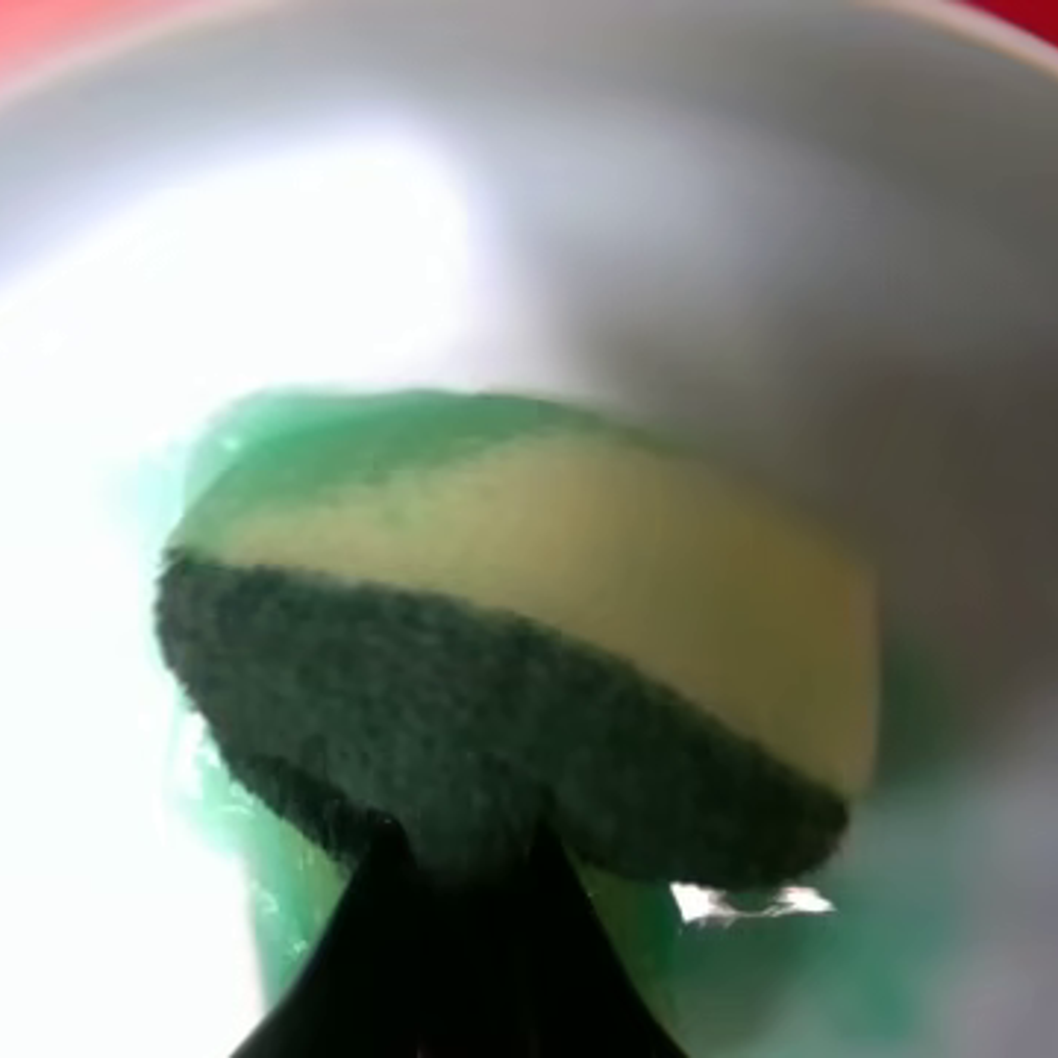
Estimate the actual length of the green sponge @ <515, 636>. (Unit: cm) ~7.2 cm
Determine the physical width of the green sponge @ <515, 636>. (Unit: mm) ~42 mm
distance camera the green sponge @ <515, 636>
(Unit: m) ~0.086 m
